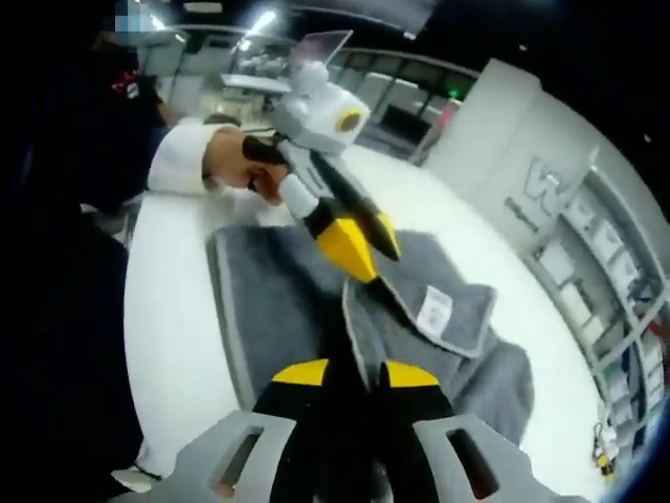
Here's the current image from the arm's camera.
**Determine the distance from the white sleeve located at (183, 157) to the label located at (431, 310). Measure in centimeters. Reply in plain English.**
It comes to 30.7 cm.

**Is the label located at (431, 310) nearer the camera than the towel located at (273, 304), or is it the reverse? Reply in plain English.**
The towel is in front.

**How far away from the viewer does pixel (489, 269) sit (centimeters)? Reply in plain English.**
Maybe 46.4 cm.

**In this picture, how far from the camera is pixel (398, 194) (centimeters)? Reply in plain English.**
51.3 cm from the camera.

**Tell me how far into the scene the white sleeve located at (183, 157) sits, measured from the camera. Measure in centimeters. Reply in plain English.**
Roughly 16.9 cm.

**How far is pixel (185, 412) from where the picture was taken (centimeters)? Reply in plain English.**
The depth is 8.2 cm.

